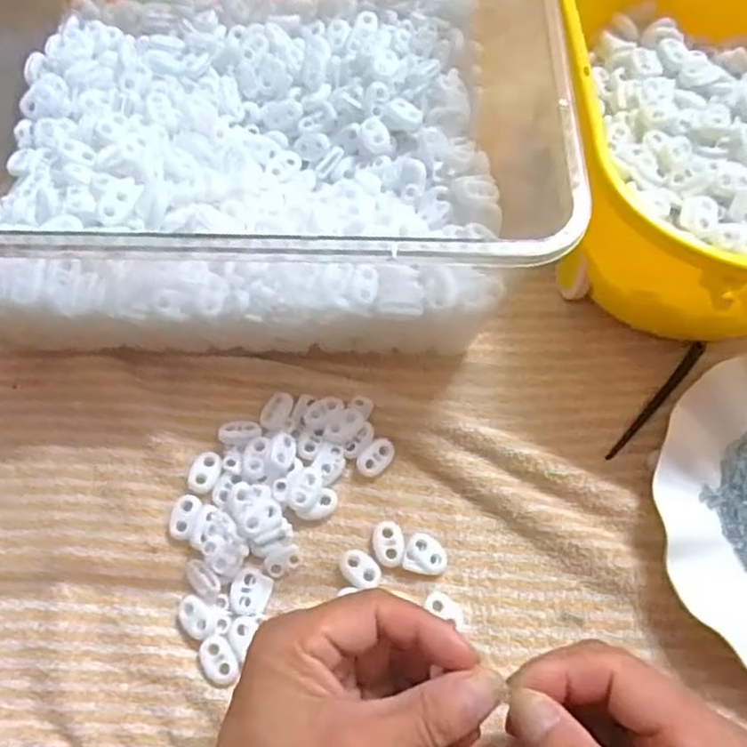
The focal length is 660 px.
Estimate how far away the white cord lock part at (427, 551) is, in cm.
33.2
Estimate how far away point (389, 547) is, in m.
0.331
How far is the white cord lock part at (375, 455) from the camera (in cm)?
34.9
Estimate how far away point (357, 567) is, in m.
0.327
